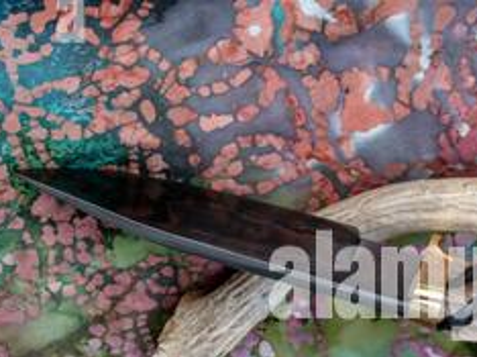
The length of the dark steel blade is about 5.4 inches.
